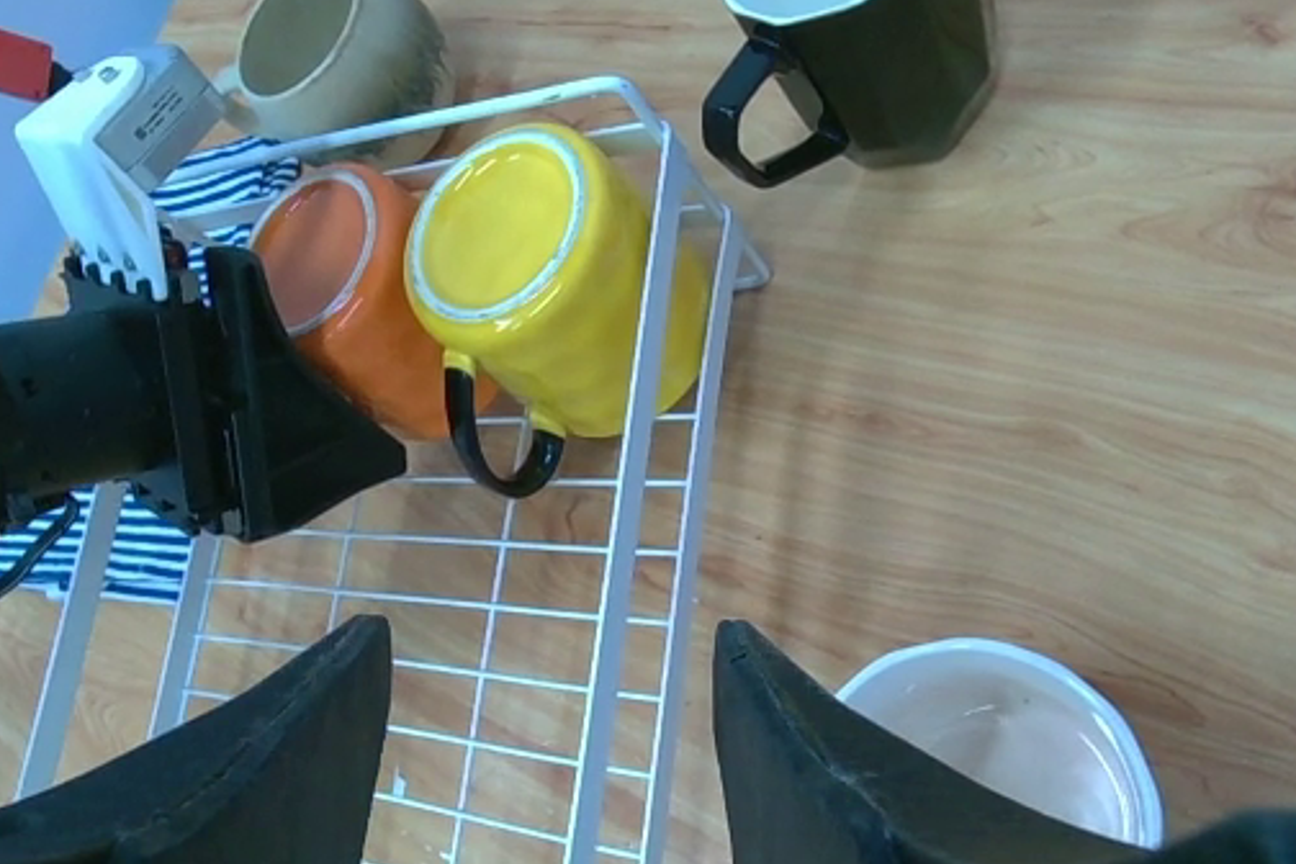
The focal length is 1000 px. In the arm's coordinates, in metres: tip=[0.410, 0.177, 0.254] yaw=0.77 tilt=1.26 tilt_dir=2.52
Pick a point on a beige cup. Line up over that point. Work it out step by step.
Beige cup: pixel (361, 45)
Where the gripper would land: (899, 775)
Offset right in the image: about -0.199 m
Offset up in the image: about 0.338 m
Image right, in the arm's axes = (cos(yaw), sin(yaw)) = (cos(0.77), sin(0.77)) = (0.718, 0.696)
Image up, in the arm's axes = (-sin(yaw), cos(yaw)) = (-0.696, 0.718)
Move = offset right * image right + offset up * image up = -0.199 * (0.718, 0.696) + 0.338 * (-0.696, 0.718) = (-0.378, 0.104) m
Goal = tip + move = (0.410, 0.177) + (-0.378, 0.104) = (0.032, 0.281) m
Length of the move = sqrt((-0.378)^2 + 0.104^2) = 0.392 m
Already lined up (within 0.02 m)? 0.392 >= 0.02, so no
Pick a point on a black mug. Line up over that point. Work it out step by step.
Black mug: pixel (860, 3)
Where the gripper would land: (899, 775)
Offset right in the image: about 0.036 m, ignoring height (the point only appears left of the landing spot because of the viewpoint)
Offset up in the image: about 0.216 m
Image right, in the arm's axes = (cos(yaw), sin(yaw)) = (cos(0.77), sin(0.77)) = (0.718, 0.696)
Image up, in the arm's axes = (-sin(yaw), cos(yaw)) = (-0.696, 0.718)
Move = offset right * image right + offset up * image up = 0.036 * (0.718, 0.696) + 0.216 * (-0.696, 0.718) = (-0.124, 0.180) m
Goal = tip + move = (0.410, 0.177) + (-0.124, 0.180) = (0.286, 0.357) m
Length of the move = sqrt((-0.124)^2 + 0.180^2) = 0.219 m
Already lined up (within 0.02 m)? 0.219 >= 0.02, so no
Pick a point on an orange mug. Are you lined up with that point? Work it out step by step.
Orange mug: pixel (327, 243)
Where the gripper would land: (899, 775)
Offset right in the image: about -0.159 m
Offset up in the image: about 0.185 m
Image right, in the arm's axes = (cos(yaw), sin(yaw)) = (cos(0.77), sin(0.77)) = (0.718, 0.696)
Image up, in the arm's axes = (-sin(yaw), cos(yaw)) = (-0.696, 0.718)
Move = offset right * image right + offset up * image up = -0.159 * (0.718, 0.696) + 0.185 * (-0.696, 0.718) = (-0.243, 0.022) m
Goal = tip + move = (0.410, 0.177) + (-0.243, 0.022) = (0.167, 0.199) m
Length of the move = sqrt((-0.243)^2 + 0.022^2) = 0.244 m
Lined up (within 0.02 m)? 0.244 >= 0.02, so no
